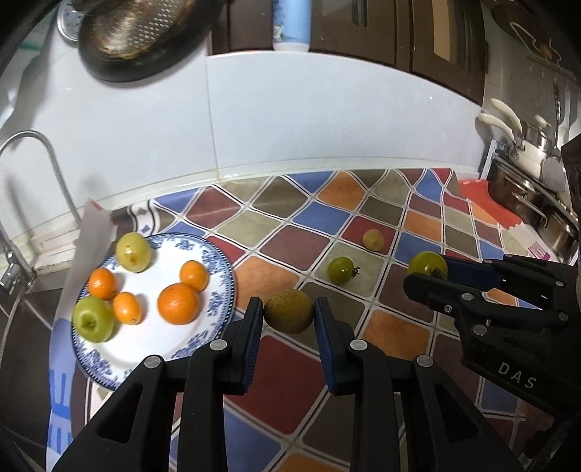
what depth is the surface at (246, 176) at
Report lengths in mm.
About 337 mm.

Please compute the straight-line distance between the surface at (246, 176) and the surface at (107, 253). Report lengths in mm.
About 256 mm.

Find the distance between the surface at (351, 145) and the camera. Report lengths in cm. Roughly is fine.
About 36 cm.

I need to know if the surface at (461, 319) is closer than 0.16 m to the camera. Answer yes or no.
Yes.

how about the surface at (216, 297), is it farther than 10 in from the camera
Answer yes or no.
No.

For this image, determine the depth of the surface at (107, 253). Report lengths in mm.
About 260 mm.

